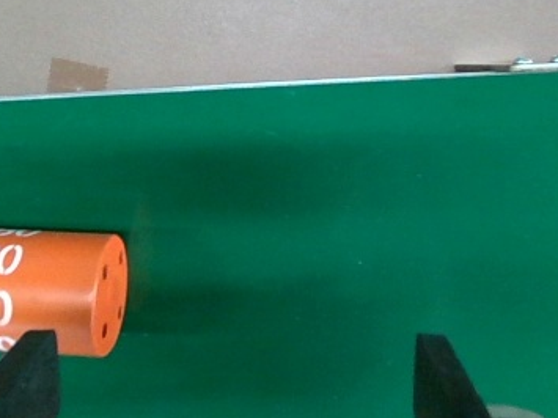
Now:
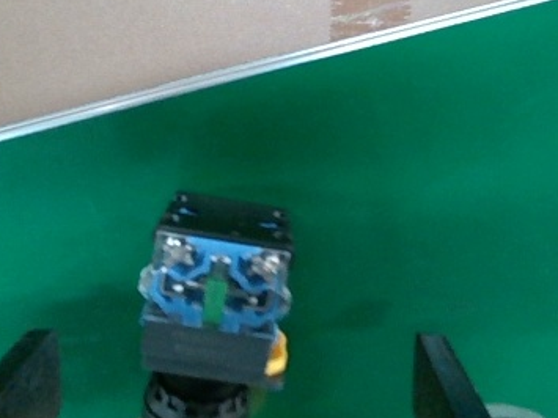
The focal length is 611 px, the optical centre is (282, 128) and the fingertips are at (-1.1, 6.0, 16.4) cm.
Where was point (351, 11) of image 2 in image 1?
[63, 77]
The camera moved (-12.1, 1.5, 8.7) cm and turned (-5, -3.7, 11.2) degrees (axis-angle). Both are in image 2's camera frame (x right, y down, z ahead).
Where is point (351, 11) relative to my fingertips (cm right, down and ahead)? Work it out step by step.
Match in image 1: (63, 77)
Lens distortion: small
Without the rotation = (63, 77) rotated by (5, 3.7, -11.2) degrees = (94, 64)
Disparity in x = 94 - 351 = -257 px
Pixels from centre = 94 - 282 = -188 px
Depth = (focal length × move right - pixels from centre × move ahead) / disparity = (611 × (-12.1) - (-188) × 8.7) / (-257) = (-7393.1 - (-1635.6)) / (-257) = -5757.5 / (-257) = 22.4 cm
Right of the camera = (x - centre x) × depth / focal length = (351 - 282) × 22.4 / 611 = 2.5 cm
Down from the camera = (y - centre y) × depth / focal length = (11 - 128) × 22.4 / 611 = -4.3 cm
From the fingertips = (right, down, depth) - fingertips = (2.5, -4.3, 22.4) - (-1.1, 6.0, 16.4) = (3.6, -10.3, 6.0) cm
Between the fingers? no
